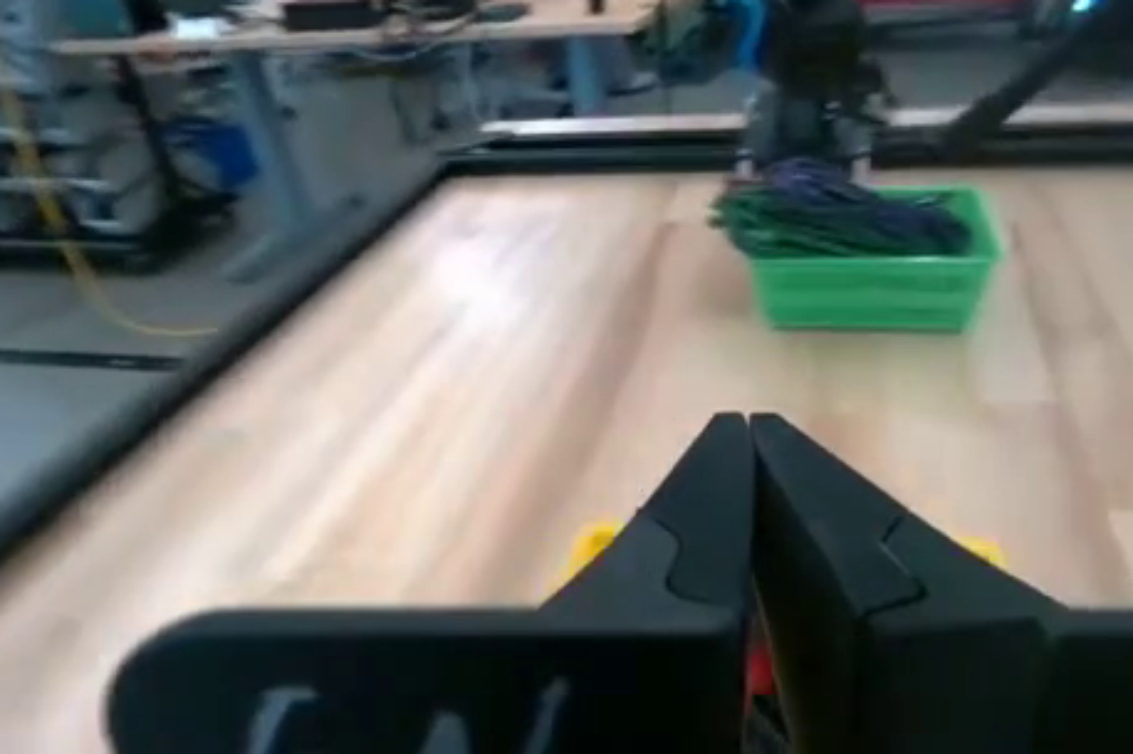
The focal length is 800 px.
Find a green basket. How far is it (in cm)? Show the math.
Position in the image: (834, 292)
Opposite edges: (750, 259), (995, 259)
Apparent size = 995 - 750 = 245 px
Physical size ≈ 14.2 cm
Depth = focal length · physical size / apparent size = 800 · 14.2 / 245 = 46.4 cm
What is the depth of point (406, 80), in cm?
214.8
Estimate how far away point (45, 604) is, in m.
0.374
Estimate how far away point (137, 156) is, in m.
2.739
